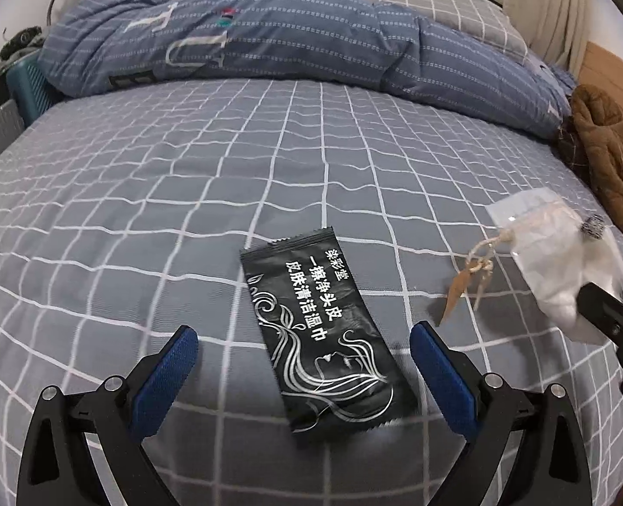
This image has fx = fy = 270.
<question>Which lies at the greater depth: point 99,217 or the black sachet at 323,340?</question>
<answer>Point 99,217</answer>
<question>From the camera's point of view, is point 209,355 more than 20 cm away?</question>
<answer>No</answer>
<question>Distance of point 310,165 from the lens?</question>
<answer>Around 24.4 cm</answer>
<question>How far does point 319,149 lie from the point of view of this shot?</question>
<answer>Around 26.9 cm</answer>
